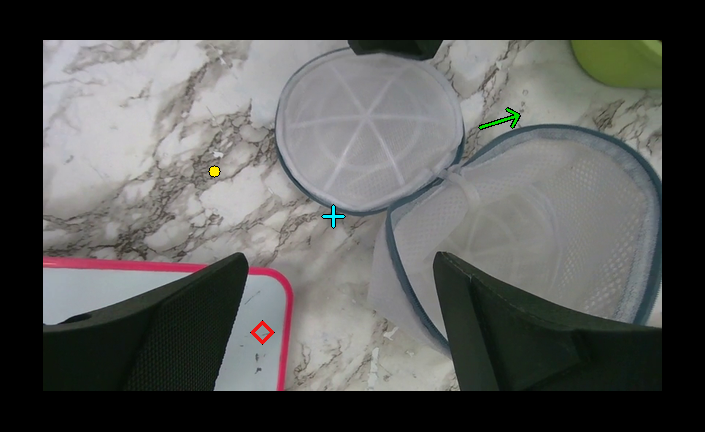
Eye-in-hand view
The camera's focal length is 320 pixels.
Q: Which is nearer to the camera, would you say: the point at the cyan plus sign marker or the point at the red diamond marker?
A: The point at the red diamond marker
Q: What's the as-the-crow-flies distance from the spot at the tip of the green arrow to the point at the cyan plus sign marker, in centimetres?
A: 20 cm
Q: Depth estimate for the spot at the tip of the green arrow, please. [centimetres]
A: 30 cm
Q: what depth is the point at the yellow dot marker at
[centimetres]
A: 28 cm
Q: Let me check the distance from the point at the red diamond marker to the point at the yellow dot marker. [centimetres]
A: 15 cm
